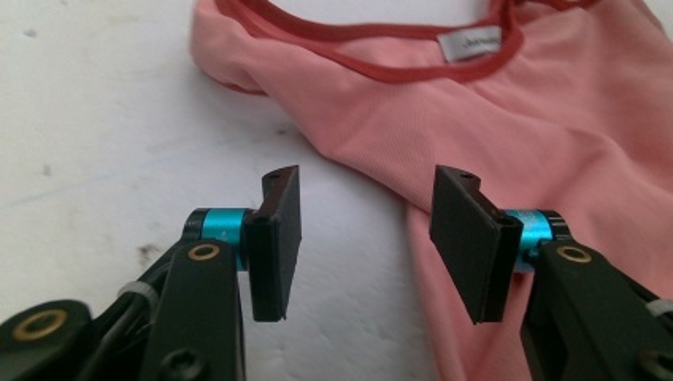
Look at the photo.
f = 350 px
Question: Which object lies further away from the lens, point (470, 235) or point (124, 175)?
Answer: Point (124, 175), by depth.

Question: Which is at less depth: point (578, 188) or point (483, 264)?
Answer: Point (483, 264), it seems.

Question: What's the z-distance of point (361, 191) from the camera in cm?
Answer: 14.7 centimeters or so.

Question: When you look at this picture and think about how far things are from the camera, which would you say is nearer, point (349, 72) or point (83, 277)?
Answer: I'd say point (83, 277).

Question: Please determine how far apart point (124, 175) and point (349, 72) are. (in cm)
Answer: Around 10.6 centimeters, point to point.

